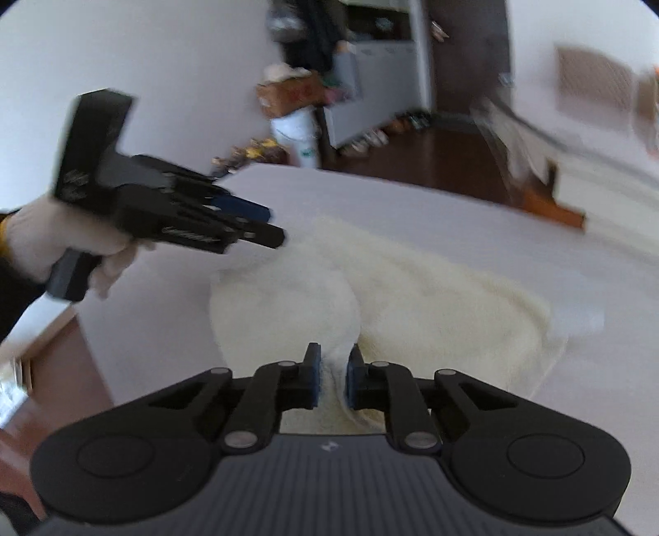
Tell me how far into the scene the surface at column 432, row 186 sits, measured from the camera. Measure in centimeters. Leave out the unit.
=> 169
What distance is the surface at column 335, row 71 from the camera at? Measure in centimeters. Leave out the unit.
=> 195
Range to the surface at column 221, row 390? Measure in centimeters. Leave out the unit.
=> 8
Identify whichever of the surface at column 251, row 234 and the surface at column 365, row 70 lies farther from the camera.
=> surface at column 365, row 70
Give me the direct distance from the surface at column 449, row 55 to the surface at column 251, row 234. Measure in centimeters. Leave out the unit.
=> 342
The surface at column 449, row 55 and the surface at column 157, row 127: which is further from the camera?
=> surface at column 449, row 55
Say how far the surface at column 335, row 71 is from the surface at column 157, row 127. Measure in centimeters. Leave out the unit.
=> 138
